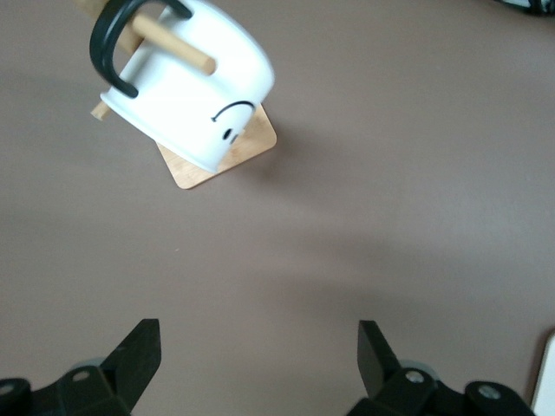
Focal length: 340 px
The gap between the jaw tips and the white smiley cup located at (x=193, y=112) is about 5.6 inches.
